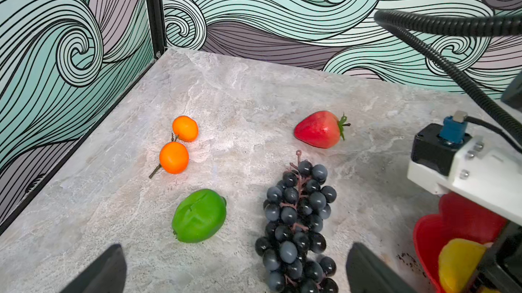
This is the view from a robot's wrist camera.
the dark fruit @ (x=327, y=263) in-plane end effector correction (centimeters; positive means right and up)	(+10.0, -17.3)
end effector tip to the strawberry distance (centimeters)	33.3
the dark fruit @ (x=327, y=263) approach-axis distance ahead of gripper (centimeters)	10.7
